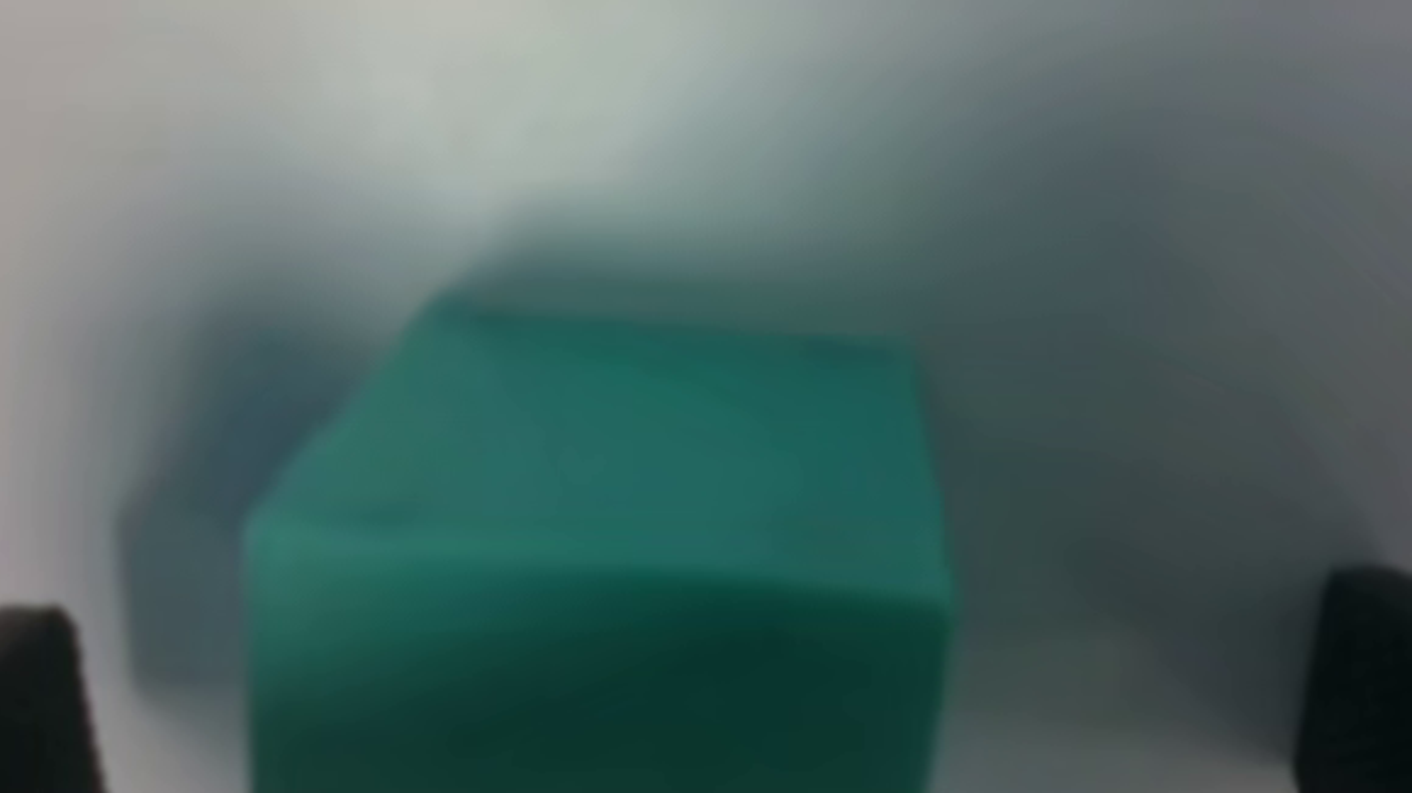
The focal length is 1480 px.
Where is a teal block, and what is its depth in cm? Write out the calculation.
Pixel: (602, 587)
Edges: (249, 587), (950, 587)
Size in pixels = 950 - 249 = 701 px
True size ≈ 3.9 cm
Distance = focal length × true size / size in pixels = 1480 × 3.9 / 701 = 8.2 cm
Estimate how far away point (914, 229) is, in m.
0.11
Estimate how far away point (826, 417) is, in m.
0.10
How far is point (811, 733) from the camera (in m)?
0.08
